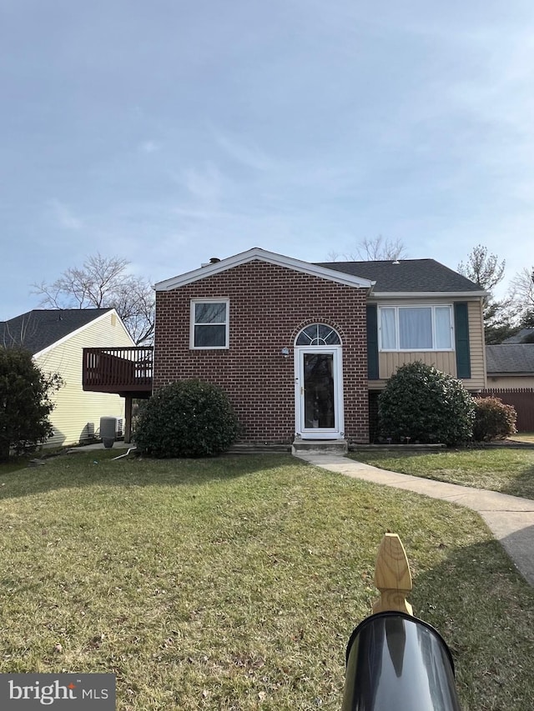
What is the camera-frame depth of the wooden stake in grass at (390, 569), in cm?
134.5
